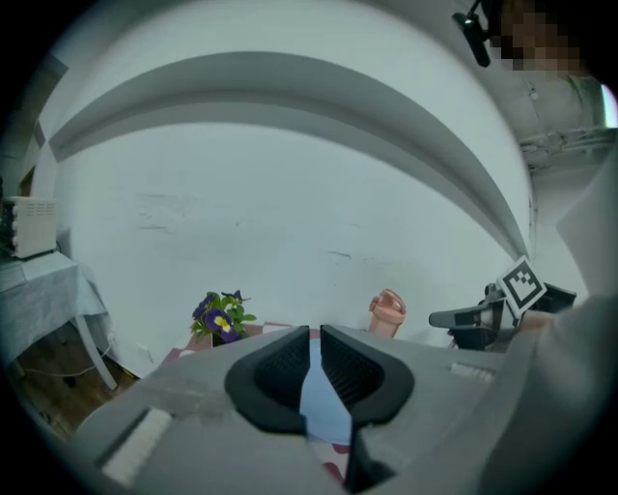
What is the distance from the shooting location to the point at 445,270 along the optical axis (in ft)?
1.753

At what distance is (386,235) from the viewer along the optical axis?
0.452 metres

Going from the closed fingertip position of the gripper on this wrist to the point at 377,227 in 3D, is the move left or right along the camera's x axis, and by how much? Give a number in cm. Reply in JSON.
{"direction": "right", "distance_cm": 20.3}

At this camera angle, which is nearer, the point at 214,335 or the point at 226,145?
the point at 214,335

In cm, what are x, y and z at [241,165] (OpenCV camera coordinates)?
(-19.5, -23.8, 35.3)

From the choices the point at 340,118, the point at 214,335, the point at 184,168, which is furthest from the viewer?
the point at 340,118

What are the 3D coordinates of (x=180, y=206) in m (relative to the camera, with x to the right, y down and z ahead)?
(-0.385, -0.129, 0.332)

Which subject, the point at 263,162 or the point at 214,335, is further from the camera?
the point at 263,162

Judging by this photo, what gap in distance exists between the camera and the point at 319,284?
0.428 metres

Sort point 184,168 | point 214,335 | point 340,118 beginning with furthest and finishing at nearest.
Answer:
point 340,118, point 184,168, point 214,335

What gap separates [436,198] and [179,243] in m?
0.947

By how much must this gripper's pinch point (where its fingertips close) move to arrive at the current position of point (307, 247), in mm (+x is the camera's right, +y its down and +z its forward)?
(-19, -60, 301)

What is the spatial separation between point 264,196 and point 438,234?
68.6cm

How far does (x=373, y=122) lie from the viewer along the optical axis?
395 mm

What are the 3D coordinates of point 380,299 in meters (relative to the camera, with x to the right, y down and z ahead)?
(0.181, 0.128, 0.348)

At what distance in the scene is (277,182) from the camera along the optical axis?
377 mm

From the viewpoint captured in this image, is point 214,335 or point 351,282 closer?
point 214,335

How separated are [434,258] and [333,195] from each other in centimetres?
50.3

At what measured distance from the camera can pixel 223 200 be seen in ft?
1.169

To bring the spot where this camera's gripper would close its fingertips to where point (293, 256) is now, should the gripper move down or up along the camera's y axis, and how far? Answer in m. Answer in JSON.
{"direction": "up", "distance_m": 0.035}

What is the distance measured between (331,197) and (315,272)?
8.78 inches

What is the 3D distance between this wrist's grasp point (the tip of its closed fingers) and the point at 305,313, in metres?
0.352

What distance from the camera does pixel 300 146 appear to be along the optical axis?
14.72 inches

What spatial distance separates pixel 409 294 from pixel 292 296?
18.03 inches

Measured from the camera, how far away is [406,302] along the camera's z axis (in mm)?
503

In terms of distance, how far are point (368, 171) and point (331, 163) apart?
12.4cm

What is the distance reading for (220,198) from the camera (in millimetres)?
354
